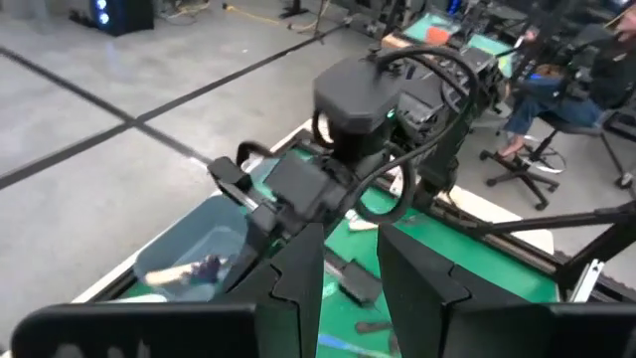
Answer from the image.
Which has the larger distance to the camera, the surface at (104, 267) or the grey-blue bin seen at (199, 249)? Probably the surface at (104, 267).
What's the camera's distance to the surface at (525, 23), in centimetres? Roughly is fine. Its depth is about 268 centimetres.
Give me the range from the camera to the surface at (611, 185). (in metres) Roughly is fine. About 2.98 metres.
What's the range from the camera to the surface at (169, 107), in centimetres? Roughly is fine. I'd estimate 229 centimetres.
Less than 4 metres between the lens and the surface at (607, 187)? yes
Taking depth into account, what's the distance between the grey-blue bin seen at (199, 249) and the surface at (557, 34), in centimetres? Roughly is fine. Best guess: 286 centimetres.
